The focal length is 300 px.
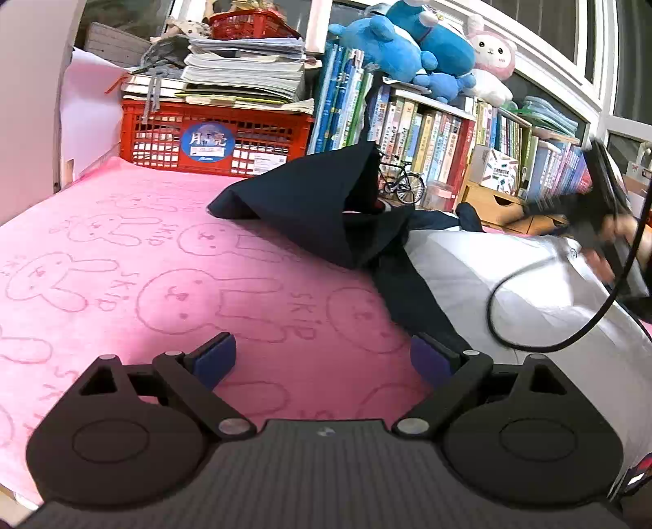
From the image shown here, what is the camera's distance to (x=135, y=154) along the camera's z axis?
0.47 metres

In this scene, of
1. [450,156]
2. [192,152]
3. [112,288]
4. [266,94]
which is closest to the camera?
[112,288]

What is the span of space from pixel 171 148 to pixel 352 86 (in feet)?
1.17

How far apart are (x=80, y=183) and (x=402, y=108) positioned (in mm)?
611

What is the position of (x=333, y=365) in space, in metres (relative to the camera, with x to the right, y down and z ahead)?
(0.004, 0.056, 0.165)

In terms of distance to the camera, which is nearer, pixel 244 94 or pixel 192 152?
pixel 244 94

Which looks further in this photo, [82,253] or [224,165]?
[224,165]

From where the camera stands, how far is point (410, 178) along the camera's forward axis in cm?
61.2

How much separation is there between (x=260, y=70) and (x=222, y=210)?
261 mm

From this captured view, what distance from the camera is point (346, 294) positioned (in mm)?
234

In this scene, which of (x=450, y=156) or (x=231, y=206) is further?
(x=450, y=156)

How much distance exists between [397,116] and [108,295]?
592mm

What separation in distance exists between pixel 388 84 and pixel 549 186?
0.52 metres

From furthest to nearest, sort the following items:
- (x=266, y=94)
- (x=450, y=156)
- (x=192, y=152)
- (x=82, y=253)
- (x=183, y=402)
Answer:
(x=450, y=156) → (x=192, y=152) → (x=266, y=94) → (x=82, y=253) → (x=183, y=402)

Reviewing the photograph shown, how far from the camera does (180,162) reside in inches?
19.60

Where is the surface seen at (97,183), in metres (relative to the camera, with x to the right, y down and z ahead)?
(-0.350, -0.125, 0.358)

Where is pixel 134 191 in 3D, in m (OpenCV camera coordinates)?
(-0.265, -0.101, 0.353)

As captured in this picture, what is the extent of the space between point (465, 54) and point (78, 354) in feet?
2.52

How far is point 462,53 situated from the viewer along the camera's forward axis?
0.49 m

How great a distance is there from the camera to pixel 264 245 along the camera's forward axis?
11.19 inches

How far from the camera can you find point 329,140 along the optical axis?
21.19 inches

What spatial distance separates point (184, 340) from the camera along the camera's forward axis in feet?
0.50

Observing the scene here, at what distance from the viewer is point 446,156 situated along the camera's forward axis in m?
0.61
